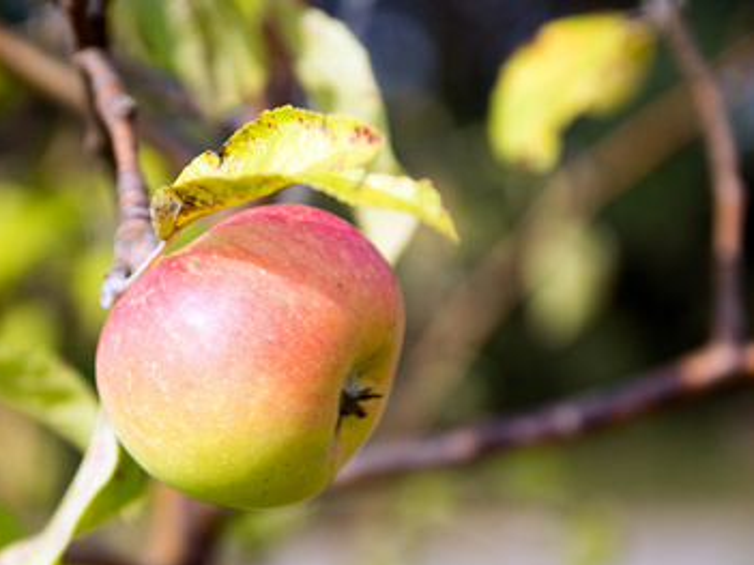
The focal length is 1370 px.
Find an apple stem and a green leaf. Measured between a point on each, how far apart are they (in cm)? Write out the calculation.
Apple stem: pixel (117, 291), depth ≈ 30.1 cm
Green leaf: pixel (286, 166), depth ≈ 27.9 cm
Gap in the image plane ≈ 4.5 cm
Depth gap = 30.1 − 27.9 = 2.2 cm
Distance = √(gap in the image plane² + depth gap²) = √(4.5² + 2.2²) = 5.0 cm
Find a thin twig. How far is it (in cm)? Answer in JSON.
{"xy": [125, 170], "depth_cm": 31.5}
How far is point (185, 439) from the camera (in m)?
0.301
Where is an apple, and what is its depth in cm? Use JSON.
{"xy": [254, 357], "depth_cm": 30.0}
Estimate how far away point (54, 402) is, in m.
0.391
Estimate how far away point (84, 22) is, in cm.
34.5
